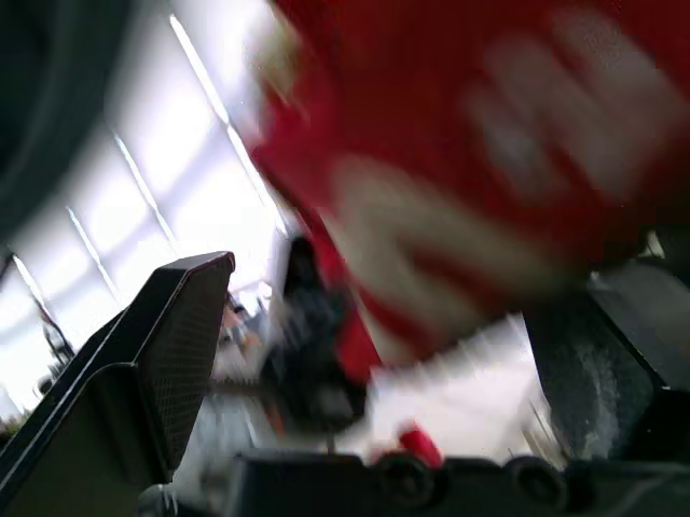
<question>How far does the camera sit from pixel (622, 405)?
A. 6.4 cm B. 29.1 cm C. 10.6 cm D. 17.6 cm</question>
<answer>A</answer>
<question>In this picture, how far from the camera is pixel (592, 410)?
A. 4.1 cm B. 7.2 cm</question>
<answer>B</answer>
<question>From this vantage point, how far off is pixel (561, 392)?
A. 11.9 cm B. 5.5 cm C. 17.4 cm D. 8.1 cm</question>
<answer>D</answer>
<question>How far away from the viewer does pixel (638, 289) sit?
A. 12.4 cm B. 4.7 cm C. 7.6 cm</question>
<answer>C</answer>
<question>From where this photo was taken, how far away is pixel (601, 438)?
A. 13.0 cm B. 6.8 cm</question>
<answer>B</answer>
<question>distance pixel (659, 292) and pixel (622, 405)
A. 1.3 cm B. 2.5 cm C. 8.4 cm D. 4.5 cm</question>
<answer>B</answer>
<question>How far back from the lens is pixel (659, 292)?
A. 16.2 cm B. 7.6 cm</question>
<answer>B</answer>
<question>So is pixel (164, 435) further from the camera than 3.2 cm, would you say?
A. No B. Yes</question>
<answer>B</answer>
